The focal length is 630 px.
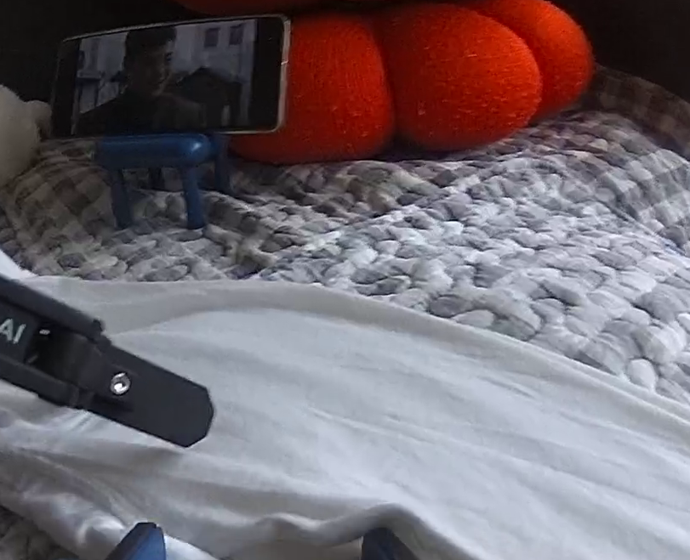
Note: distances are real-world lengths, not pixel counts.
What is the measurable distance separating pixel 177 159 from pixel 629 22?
0.404 meters

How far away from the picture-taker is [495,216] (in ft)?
1.162

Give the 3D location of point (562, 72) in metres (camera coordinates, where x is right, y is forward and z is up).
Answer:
(0.166, 0.443, 0.160)

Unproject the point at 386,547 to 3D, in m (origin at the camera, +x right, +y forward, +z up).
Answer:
(0.009, 0.114, -0.051)

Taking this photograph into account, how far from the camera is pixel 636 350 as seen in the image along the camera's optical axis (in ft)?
0.748

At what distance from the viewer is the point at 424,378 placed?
217mm

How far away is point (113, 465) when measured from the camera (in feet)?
0.576

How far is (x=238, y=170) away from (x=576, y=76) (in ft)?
0.879

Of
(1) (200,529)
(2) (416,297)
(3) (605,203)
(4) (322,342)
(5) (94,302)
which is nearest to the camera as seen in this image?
(1) (200,529)

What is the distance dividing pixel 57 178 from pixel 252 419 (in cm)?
34.5

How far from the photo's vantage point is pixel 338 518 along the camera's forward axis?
0.144 m

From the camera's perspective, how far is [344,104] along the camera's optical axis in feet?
1.295

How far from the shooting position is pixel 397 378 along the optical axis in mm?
219

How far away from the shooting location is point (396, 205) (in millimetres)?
377

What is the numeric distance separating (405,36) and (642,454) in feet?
1.065

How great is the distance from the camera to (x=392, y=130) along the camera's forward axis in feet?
1.382

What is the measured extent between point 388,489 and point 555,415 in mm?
63

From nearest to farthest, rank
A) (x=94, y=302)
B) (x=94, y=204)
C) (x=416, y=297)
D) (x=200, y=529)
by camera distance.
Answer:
(x=200, y=529) < (x=416, y=297) < (x=94, y=302) < (x=94, y=204)

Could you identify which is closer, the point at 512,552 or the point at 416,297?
the point at 512,552

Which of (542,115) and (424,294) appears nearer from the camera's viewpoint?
(424,294)

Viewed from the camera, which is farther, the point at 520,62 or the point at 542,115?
the point at 542,115

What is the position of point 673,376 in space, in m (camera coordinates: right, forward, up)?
(0.127, 0.218, -0.032)

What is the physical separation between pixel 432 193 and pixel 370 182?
0.046 metres
